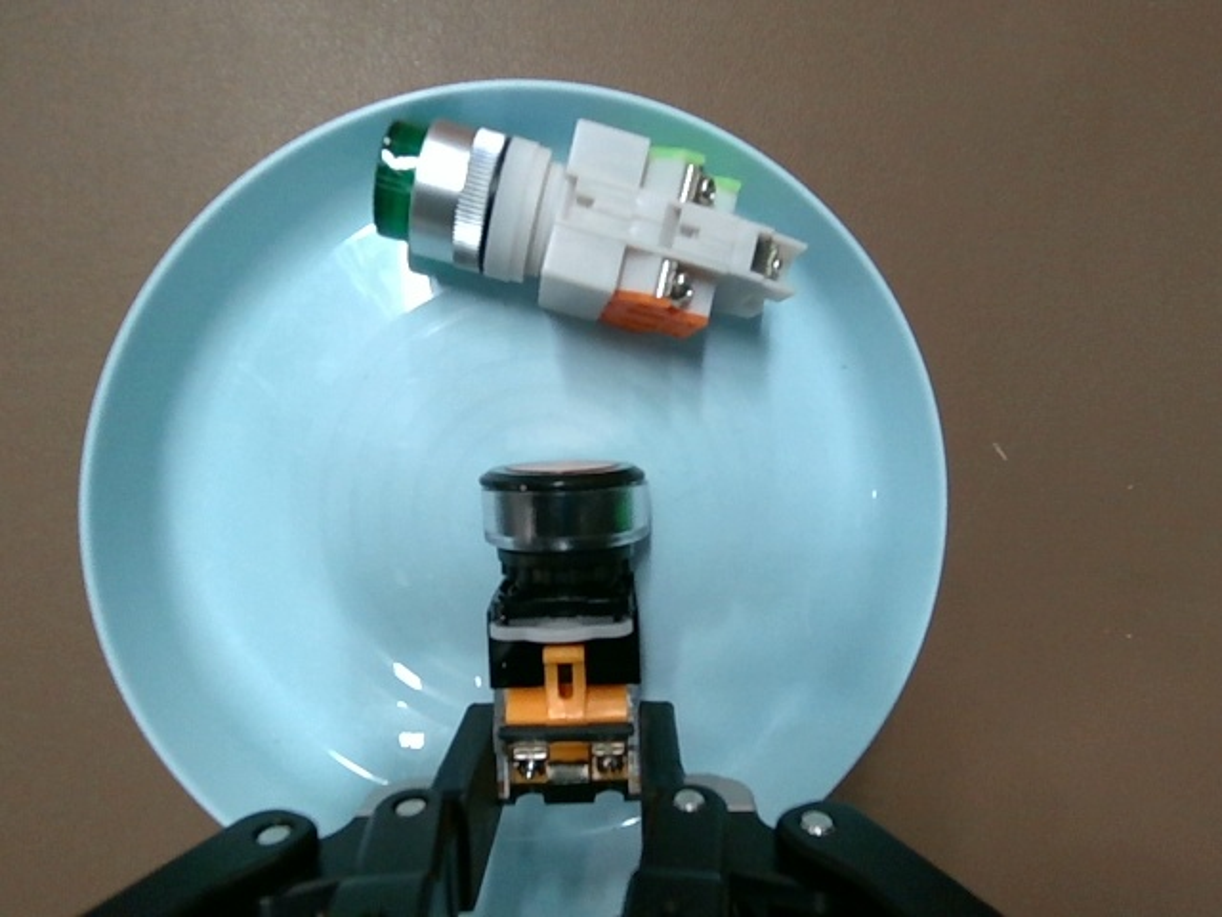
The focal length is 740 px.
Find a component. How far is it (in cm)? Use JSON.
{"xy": [634, 243], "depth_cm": 13.8}
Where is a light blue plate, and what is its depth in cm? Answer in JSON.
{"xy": [308, 402], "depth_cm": 16.4}
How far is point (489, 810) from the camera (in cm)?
14.6
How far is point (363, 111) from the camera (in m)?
0.145
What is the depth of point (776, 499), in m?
0.180
